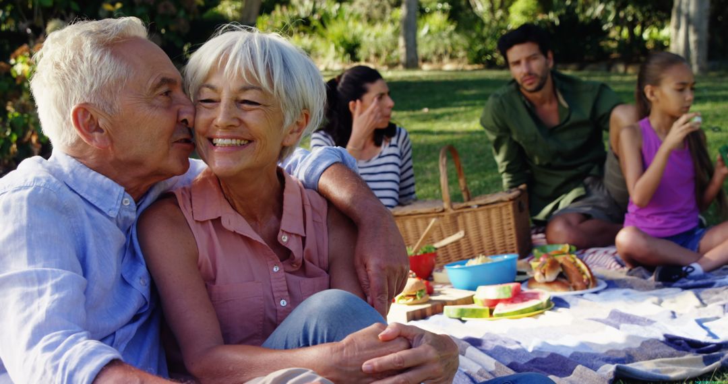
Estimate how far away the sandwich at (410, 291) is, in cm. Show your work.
Opposite edges: (395, 297), (429, 297)
Real size ~ 17.6 cm
Size in the image = 429 - 395 = 34 px
Focal length ~ 830 px
Depth = focal length * real size / size in the image = 830 * 17.6 / 34 = 429.6 cm
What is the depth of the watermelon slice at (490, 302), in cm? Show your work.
Opposite edges: (473, 298), (511, 299)
Real size ~ 19.8 cm
Size in the image = sqrt((511 - 473)**2 + (299 - 298)**2) = 38 px
Depth = focal length * real size / size in the image = 830 * 19.8 / 38 = 432.5 cm
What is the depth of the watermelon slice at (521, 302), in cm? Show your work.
Opposite edges: (493, 309), (551, 298)
Real size ~ 30.5 cm
Size in the image = sqrt((551 - 493)**2 + (309 - 298)**2) = 59 px
Depth = focal length * real size / size in the image = 830 * 30.5 / 59 = 429.1 cm
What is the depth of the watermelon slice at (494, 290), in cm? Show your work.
Opposite edges: (474, 294), (520, 289)
Real size ~ 24.3 cm
Size in the image = sqrt((520 - 474)**2 + (294 - 289)**2) = 46 px
Depth = focal length * real size / size in the image = 830 * 24.3 / 46 = 438.5 cm
